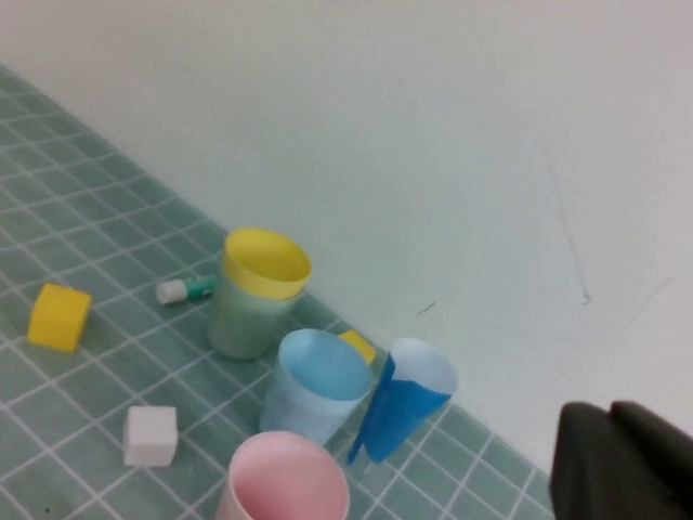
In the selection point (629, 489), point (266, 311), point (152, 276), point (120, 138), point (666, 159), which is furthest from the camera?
point (120, 138)

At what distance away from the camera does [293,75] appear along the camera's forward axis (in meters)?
0.620

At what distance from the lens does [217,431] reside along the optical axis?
51.4 cm

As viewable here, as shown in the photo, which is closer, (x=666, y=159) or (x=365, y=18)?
(x=666, y=159)

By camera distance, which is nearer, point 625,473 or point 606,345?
point 625,473

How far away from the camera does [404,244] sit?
62.3 centimetres

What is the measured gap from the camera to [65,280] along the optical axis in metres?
0.575

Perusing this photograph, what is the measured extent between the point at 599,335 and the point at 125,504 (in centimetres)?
39.4

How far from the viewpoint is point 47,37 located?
0.772 m

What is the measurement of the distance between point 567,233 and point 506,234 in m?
0.051

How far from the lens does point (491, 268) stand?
585 mm

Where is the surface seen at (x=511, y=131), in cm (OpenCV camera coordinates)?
(14.0, -11.1, 53.2)

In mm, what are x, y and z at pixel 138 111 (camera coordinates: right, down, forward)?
(-227, -178, 743)

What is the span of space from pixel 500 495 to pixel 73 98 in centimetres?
64.7

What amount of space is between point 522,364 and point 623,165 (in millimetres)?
203

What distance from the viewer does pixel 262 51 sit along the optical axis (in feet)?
2.065

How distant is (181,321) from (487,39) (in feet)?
1.159

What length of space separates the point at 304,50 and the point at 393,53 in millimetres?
91

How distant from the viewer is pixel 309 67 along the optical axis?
60.9cm

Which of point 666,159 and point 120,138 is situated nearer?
point 666,159

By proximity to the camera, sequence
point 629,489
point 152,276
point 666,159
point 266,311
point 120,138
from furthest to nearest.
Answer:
1. point 120,138
2. point 152,276
3. point 266,311
4. point 666,159
5. point 629,489

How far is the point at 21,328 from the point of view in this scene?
51.3 centimetres

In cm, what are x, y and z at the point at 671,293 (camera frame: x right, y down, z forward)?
(25.9, 1.9, 51.4)
